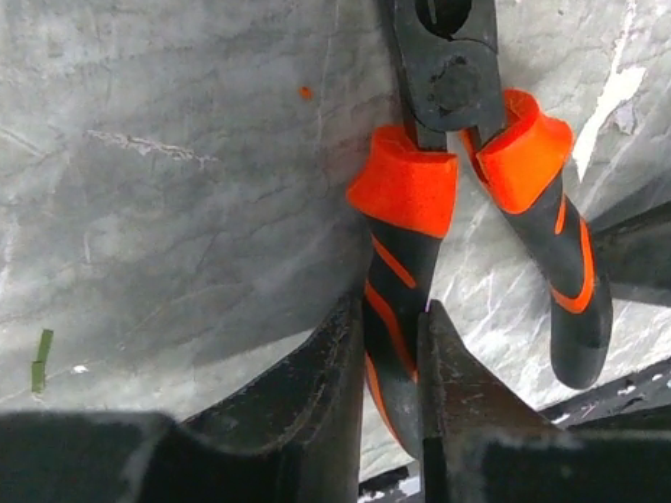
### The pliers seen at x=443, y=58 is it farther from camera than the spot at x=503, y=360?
No

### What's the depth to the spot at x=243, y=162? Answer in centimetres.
Somewhere near 11.9 cm.

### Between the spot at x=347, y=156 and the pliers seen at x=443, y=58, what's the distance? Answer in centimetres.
Roughly 3.1 cm.

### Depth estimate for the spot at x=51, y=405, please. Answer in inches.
Estimated at 5.3 in.

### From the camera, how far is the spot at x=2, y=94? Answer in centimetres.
Its depth is about 9.7 cm.

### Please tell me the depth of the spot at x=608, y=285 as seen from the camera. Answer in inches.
6.1 in, roughly.

